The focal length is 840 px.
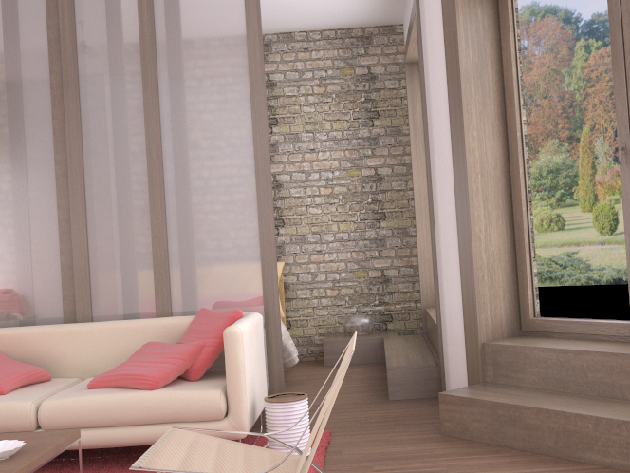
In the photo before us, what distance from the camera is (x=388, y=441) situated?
190 inches

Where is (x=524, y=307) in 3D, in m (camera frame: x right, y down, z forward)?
(1.33, 0.45, 5.29)

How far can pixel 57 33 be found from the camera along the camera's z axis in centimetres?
565

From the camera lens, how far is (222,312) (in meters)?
5.49

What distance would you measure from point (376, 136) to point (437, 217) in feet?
9.33

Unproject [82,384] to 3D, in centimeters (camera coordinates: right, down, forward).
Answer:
(-135, 85, 497)

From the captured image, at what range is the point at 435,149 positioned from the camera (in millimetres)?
5385

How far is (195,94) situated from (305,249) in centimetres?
306

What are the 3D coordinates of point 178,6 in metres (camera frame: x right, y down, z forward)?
(-0.89, -1.50, 5.51)

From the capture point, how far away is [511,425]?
445 cm

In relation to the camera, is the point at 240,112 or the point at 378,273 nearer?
the point at 240,112

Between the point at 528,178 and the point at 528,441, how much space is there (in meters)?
1.69

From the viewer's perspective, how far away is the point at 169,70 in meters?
5.51

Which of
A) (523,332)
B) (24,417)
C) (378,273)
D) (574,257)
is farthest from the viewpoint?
(378,273)

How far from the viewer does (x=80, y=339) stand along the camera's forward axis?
17.4ft

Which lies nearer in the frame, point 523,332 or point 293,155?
point 523,332

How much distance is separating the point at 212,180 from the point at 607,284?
2.54m

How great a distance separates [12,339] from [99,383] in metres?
0.95

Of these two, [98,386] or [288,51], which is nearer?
[98,386]

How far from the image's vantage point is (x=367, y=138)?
825cm

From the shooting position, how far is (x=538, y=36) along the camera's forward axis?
16.7 ft

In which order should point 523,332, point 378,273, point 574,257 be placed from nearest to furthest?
point 574,257
point 523,332
point 378,273

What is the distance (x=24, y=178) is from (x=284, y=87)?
3.27m
